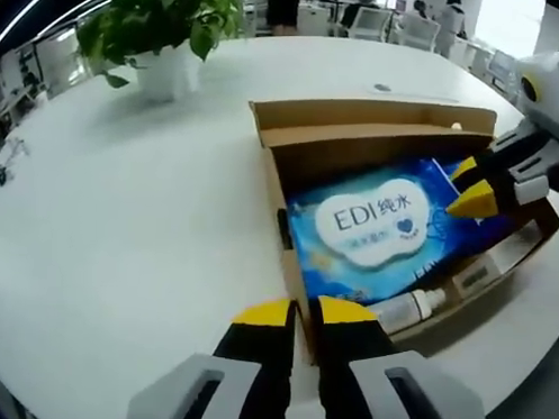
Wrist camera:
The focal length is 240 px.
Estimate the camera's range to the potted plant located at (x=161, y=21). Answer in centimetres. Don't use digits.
twenty-seven centimetres
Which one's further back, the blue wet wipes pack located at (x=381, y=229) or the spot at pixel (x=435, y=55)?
the spot at pixel (x=435, y=55)
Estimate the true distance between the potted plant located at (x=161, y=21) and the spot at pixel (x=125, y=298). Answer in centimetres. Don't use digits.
forty centimetres
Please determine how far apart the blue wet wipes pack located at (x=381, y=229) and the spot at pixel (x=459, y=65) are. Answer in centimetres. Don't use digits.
four hundred sixty-nine centimetres
